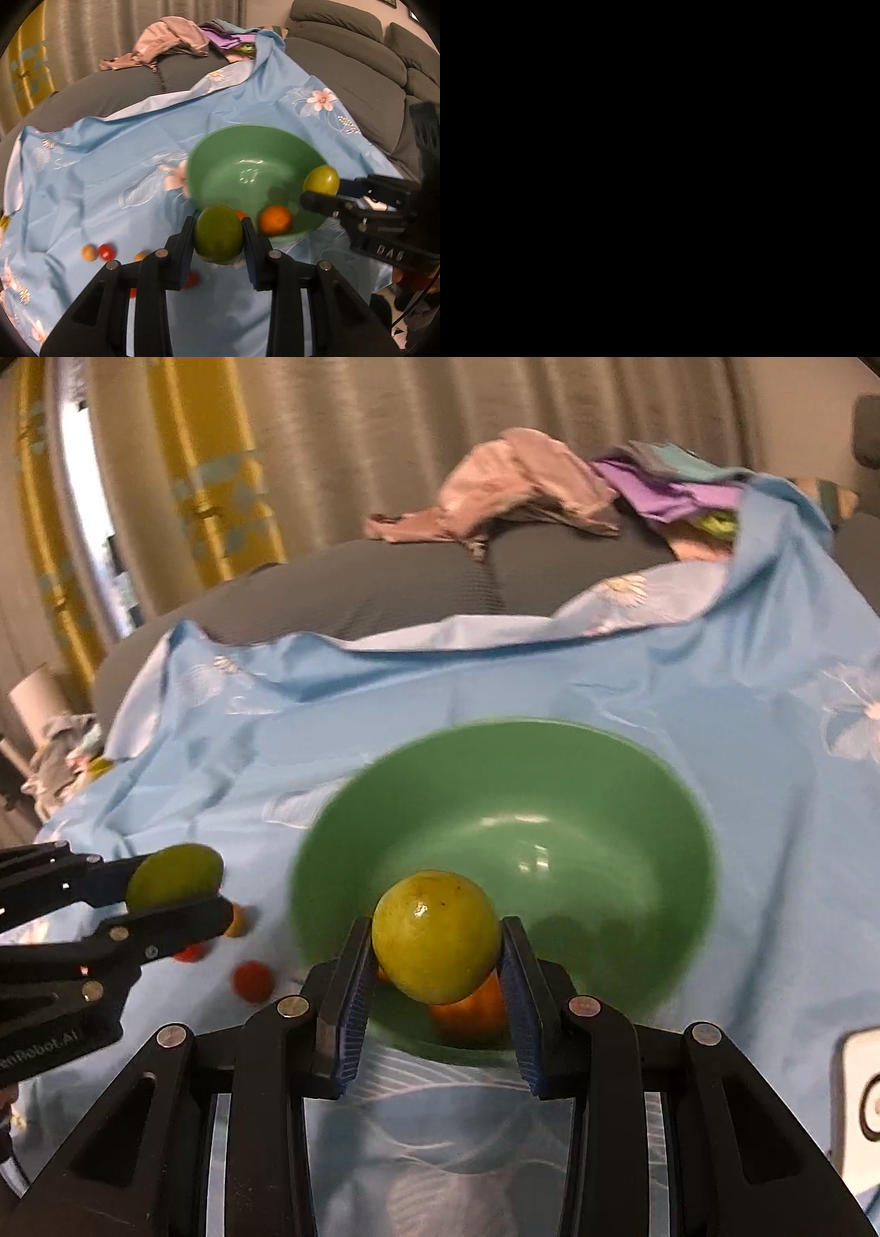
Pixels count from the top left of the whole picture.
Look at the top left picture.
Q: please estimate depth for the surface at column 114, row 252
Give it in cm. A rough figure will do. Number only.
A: 20
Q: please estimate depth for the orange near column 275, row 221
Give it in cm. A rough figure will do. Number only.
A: 20
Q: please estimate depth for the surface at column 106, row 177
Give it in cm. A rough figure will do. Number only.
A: 30
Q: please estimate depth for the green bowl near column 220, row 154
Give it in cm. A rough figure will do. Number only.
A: 28
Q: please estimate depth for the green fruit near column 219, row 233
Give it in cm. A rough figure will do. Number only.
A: 9
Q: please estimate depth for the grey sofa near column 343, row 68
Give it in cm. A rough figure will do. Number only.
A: 47
